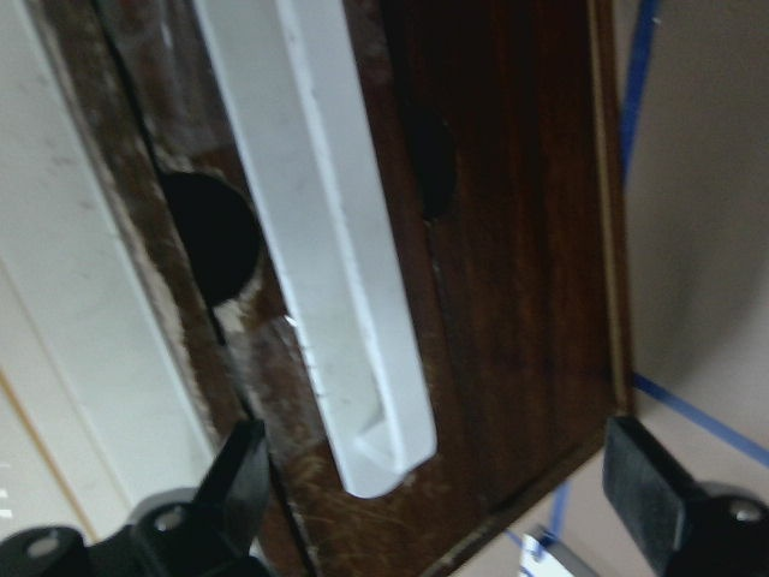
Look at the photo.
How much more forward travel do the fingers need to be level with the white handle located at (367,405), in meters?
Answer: Approximately 0.026 m.
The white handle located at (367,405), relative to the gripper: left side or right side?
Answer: I'd say left.
